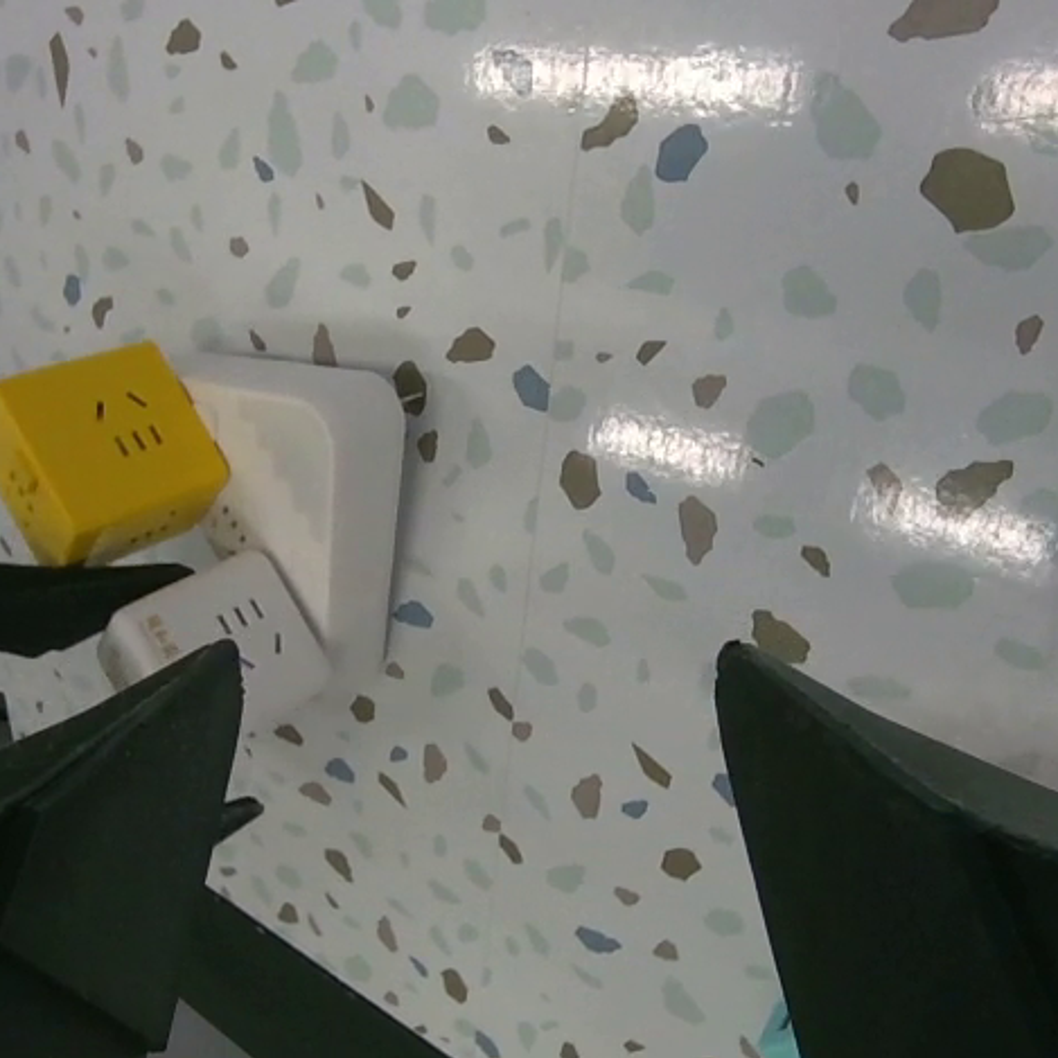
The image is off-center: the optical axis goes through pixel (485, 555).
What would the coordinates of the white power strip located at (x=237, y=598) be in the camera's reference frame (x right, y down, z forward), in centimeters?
(-8.5, 1.5, 30.7)
